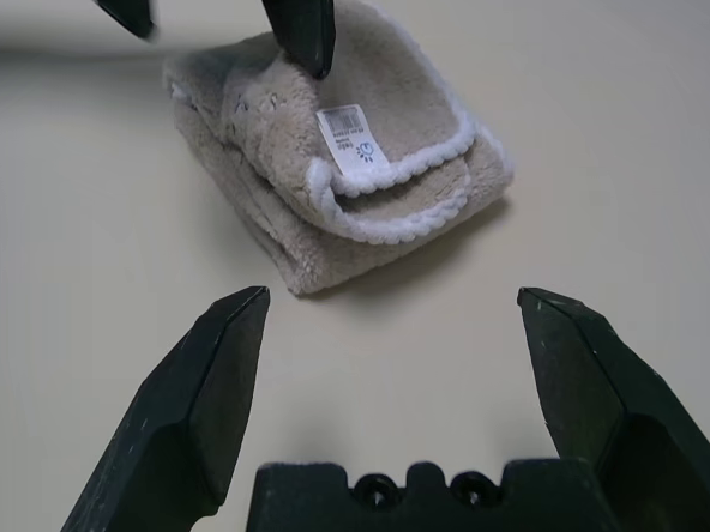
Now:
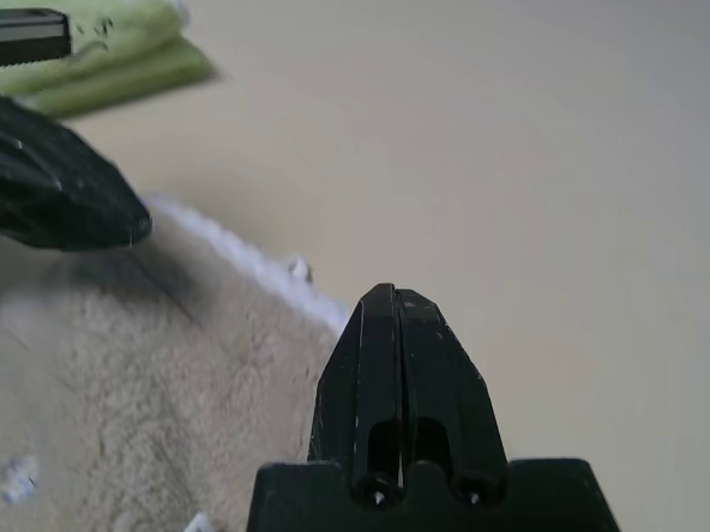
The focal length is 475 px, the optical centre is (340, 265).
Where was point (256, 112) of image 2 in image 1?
[427, 3]
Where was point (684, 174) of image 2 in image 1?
out of view
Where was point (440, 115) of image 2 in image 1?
[571, 48]
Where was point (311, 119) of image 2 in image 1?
[466, 20]
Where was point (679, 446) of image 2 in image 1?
[626, 263]
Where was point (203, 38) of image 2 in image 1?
out of view
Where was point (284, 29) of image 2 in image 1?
out of view
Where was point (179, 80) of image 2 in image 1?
out of view
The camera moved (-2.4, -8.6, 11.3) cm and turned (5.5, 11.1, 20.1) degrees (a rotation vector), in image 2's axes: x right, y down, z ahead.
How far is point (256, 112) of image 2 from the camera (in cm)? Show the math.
In image 1: (427, 3)
Lens distortion: small
Corrected for the turn = (427, 3) rotated by (-5.5, -11.1, -20.1) degrees = (251, 61)
Disparity in y = 61 - 112 = -51 px
Pixels from centre = 61 - 265 = -204 px
Depth = (focal length * move down - pixels from centre * move ahead) / disparity = (475 * (-8.6) - (-204) * 11.3) / (-51) = (-4085 - (-2305.2)) / (-51) = -1779.8 / (-51) = 34.9 cm
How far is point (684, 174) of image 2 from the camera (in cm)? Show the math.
In image 1: out of view, so can't triangulate
Estimated depth ~ 31.7 cm
